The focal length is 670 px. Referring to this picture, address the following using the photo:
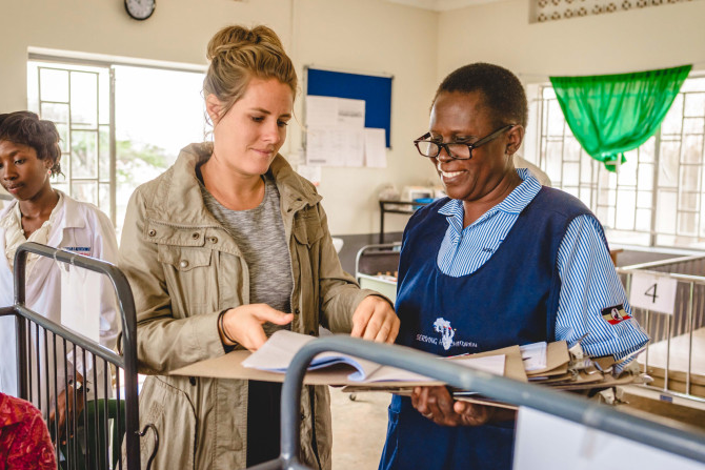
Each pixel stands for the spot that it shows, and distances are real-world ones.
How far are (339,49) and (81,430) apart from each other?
4.30 meters

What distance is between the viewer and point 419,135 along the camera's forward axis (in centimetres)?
622

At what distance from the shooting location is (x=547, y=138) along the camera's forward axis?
229 inches

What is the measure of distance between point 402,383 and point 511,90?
2.22ft

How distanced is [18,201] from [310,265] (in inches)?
48.3

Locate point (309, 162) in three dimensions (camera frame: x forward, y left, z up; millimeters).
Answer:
(5508, 354, 603)

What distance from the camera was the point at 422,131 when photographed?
636cm

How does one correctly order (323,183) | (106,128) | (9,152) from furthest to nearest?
(323,183), (106,128), (9,152)

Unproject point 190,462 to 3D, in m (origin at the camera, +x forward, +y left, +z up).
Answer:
(1.24, 0.30, -0.42)

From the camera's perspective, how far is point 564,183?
5.74 m

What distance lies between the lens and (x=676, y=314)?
4.86m

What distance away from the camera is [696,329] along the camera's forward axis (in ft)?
14.8

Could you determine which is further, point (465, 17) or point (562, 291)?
point (465, 17)

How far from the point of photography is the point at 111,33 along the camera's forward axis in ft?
14.3

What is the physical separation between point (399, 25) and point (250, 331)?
538 centimetres

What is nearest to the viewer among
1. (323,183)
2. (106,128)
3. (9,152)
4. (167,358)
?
(167,358)

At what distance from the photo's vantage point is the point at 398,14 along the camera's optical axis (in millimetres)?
5994

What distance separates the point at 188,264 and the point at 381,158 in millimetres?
4834

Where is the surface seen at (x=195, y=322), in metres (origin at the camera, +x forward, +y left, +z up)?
(1.15, 0.27, -0.15)

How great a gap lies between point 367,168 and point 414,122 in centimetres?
72

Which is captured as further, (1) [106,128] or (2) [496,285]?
(1) [106,128]

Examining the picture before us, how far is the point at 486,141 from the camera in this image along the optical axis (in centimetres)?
126
